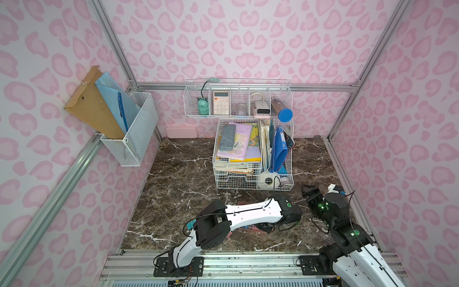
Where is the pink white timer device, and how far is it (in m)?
(262, 111), 0.901 m
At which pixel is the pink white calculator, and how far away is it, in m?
(221, 99), 0.961 m
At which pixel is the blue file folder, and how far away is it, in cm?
(279, 147), 91.4 cm
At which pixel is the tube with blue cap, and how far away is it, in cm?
(285, 114), 84.8 cm
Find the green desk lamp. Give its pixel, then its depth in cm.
(203, 103), 92.7 cm
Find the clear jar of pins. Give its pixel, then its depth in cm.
(284, 181), 94.2 cm
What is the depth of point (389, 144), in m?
0.815
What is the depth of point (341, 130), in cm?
117.0
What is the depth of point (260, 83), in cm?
97.2
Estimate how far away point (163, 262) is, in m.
0.752
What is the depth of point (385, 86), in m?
0.826
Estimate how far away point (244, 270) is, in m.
0.743
